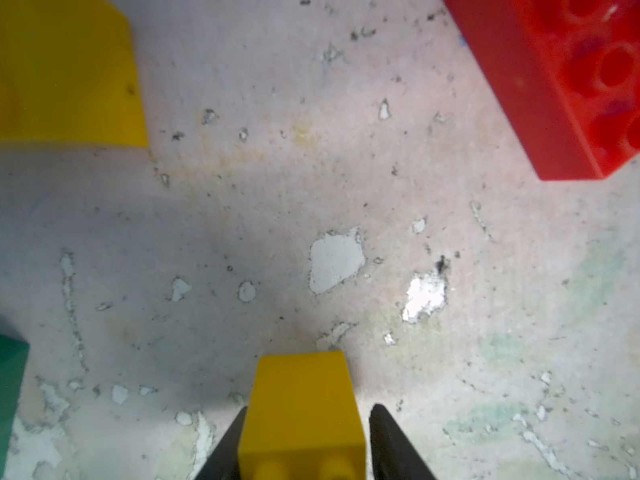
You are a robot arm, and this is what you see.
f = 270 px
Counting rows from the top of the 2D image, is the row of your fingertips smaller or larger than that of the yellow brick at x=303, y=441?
Smaller.
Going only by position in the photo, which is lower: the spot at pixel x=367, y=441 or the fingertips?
The spot at pixel x=367, y=441.
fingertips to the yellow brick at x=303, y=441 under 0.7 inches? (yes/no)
No.
